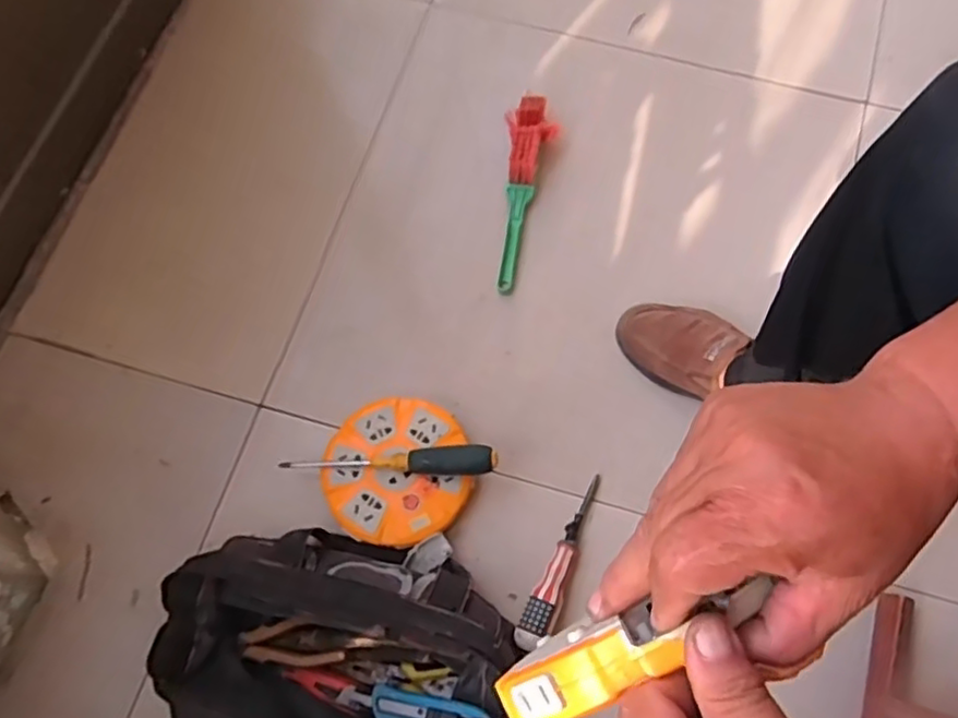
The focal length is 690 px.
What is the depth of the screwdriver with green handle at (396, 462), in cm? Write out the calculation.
Endpoints: (279, 467), (497, 458)
Physical span: about 22.3 cm
Apparent span = sqrt((497 - 279)^2 + (467 - 458)^2) = 218 px
Distance from the camera = focal length * physical span / apparent span = 690 * 22.3 / 218 = 70.6 cm
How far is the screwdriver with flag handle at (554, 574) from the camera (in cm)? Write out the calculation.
Endpoints: (599, 478), (523, 650)
Physical span: about 19.2 cm
Apparent span = sqrt((599 - 523)^2 + (650 - 478)^2) = 188 px
Distance from the camera = focal length * physical span / apparent span = 690 * 19.2 / 188 = 70.5 cm
